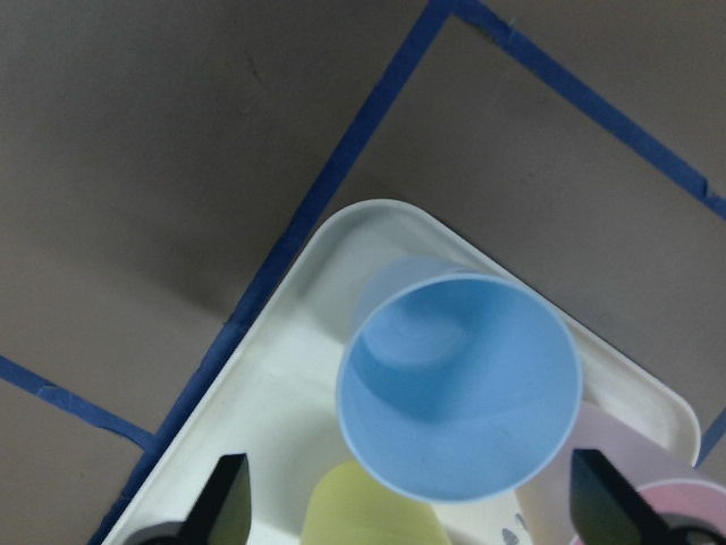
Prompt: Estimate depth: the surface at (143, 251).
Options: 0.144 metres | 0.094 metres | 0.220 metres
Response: 0.220 metres

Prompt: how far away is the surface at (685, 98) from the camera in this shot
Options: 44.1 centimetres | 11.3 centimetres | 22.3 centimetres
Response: 22.3 centimetres

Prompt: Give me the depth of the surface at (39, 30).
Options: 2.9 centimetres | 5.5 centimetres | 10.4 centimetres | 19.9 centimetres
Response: 19.9 centimetres

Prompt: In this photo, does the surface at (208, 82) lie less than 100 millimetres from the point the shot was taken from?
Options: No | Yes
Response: No

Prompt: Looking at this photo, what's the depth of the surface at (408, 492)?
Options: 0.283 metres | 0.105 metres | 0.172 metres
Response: 0.172 metres

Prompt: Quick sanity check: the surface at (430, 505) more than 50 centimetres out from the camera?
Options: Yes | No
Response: No

